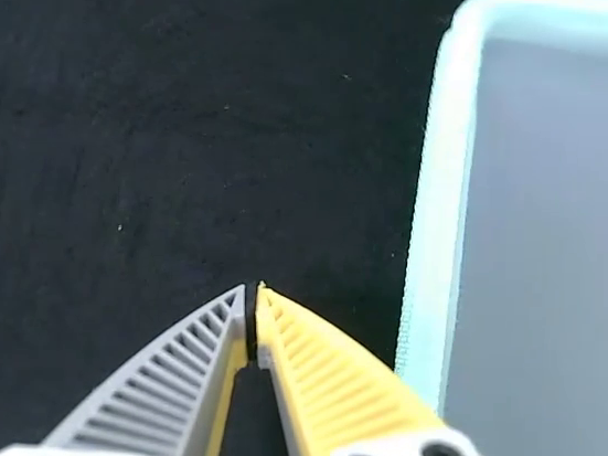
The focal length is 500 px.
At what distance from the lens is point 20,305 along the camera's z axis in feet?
0.495

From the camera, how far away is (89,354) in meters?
0.147

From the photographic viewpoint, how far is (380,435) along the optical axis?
8.1cm

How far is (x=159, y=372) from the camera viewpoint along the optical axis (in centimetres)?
9.3

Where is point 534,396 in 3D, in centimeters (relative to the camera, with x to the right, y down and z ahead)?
(6.7, 4.9, 14.7)

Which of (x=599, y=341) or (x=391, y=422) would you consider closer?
(x=391, y=422)

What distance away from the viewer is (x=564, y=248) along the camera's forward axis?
16.3 centimetres

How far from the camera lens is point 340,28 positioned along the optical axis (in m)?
0.200

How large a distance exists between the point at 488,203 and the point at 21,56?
6.94 inches

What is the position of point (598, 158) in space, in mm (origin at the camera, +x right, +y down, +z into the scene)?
(104, -24, 178)

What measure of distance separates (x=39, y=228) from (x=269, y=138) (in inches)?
3.23

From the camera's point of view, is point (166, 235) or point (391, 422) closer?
point (391, 422)

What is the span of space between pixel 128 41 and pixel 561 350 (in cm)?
18.4

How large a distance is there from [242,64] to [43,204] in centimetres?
8.7

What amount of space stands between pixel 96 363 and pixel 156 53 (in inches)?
4.49

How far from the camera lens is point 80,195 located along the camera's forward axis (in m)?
0.165

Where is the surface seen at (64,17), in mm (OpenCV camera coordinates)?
(-92, -81, 191)

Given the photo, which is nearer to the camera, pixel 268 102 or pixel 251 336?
pixel 251 336

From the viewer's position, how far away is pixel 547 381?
149 millimetres

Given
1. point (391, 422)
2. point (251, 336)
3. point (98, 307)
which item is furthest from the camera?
point (98, 307)

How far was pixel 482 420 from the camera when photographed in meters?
0.143

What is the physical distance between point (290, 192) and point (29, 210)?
8.6 cm

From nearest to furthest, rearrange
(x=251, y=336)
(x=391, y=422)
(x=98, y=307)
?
(x=391, y=422)
(x=251, y=336)
(x=98, y=307)
